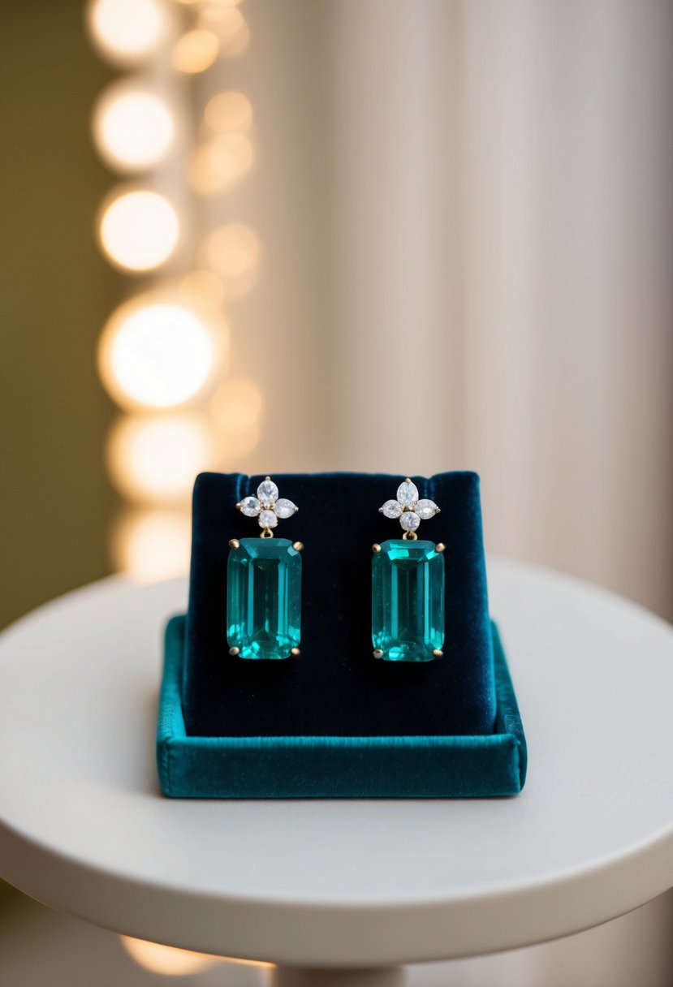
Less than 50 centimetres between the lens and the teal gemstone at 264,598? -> yes
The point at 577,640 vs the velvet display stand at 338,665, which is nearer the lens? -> the velvet display stand at 338,665
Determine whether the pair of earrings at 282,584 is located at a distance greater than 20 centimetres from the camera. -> yes
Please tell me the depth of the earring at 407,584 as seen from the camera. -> 29.2 centimetres
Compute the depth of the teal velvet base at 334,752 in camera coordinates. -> 28.2 centimetres
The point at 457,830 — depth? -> 27.3 centimetres
